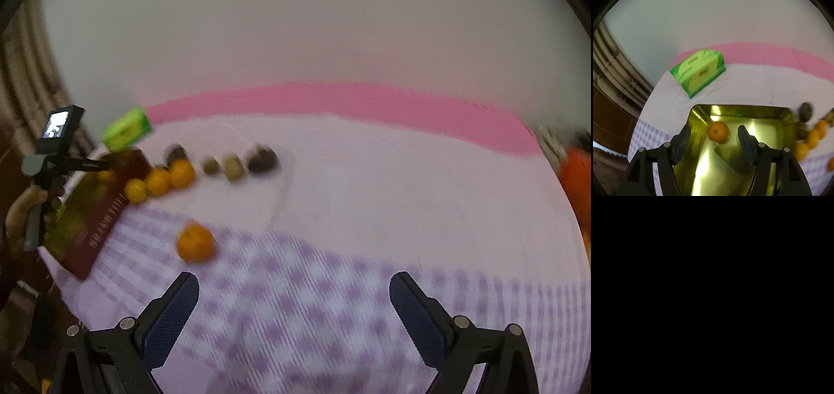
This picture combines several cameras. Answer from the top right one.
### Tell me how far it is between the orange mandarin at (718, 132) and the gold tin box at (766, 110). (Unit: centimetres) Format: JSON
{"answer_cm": 8.4}

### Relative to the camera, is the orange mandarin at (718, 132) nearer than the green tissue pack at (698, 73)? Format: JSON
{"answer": true}

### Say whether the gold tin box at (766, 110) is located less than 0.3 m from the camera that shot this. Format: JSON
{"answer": true}

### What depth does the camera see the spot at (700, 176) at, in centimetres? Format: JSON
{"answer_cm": 13.2}

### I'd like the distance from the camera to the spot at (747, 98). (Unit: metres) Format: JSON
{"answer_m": 0.193}

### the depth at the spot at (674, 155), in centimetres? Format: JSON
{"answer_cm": 6.4}

